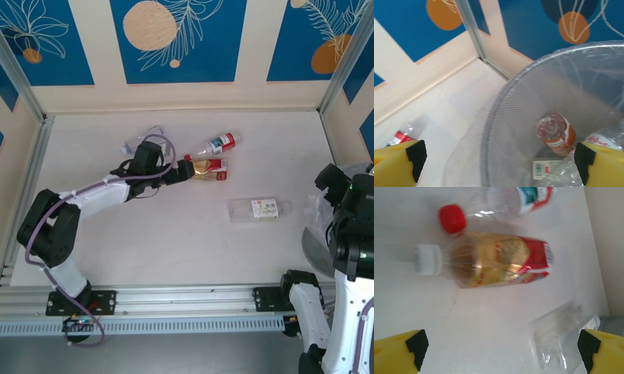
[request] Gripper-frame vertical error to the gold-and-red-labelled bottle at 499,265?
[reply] Up: 13 millimeters.
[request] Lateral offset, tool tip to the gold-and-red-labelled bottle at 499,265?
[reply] Left: 2 millimeters.
